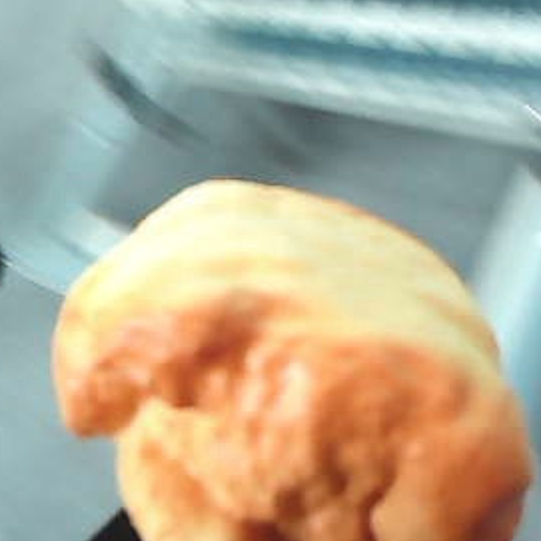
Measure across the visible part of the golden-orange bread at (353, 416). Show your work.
Actual span: about 3.9 cm
Endpoints: (136, 528), (496, 344)
Span in pixels = sqrt((496 - 136)^2 + (528 - 344)^2) = 404 px
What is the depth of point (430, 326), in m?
0.085
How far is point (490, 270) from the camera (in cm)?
37.4
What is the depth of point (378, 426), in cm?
7.6
